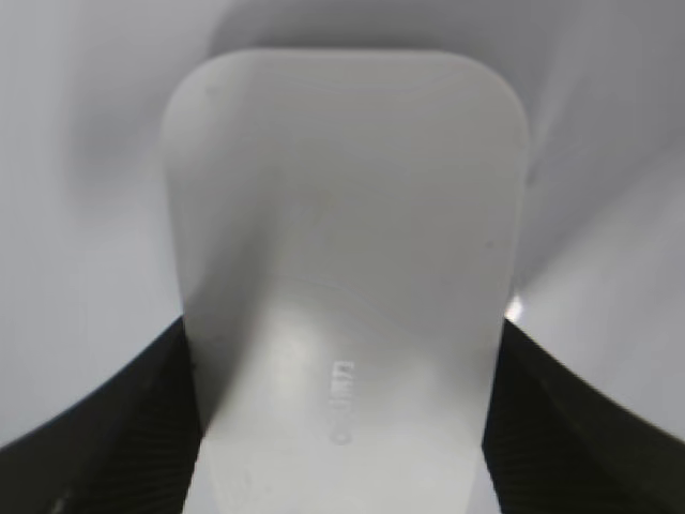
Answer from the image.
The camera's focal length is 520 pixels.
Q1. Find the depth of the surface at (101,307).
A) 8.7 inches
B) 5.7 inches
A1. B

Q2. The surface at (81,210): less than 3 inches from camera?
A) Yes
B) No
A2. B

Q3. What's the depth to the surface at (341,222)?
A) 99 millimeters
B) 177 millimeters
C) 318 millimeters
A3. A

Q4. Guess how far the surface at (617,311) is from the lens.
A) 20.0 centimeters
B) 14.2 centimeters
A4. B

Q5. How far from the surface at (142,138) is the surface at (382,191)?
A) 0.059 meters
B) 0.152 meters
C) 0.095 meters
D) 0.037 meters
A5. A

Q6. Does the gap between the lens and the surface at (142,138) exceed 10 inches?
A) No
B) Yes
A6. A

